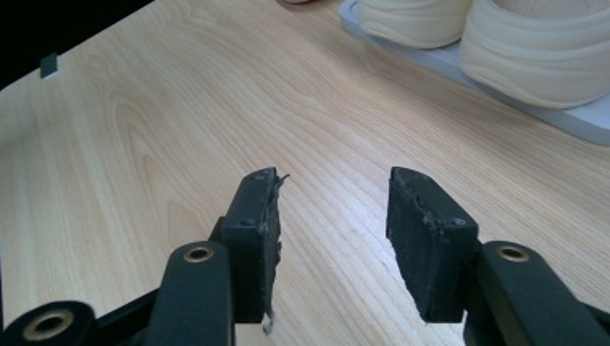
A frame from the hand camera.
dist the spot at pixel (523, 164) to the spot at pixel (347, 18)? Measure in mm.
About 188 mm
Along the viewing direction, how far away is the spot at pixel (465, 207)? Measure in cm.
About 19.1 cm
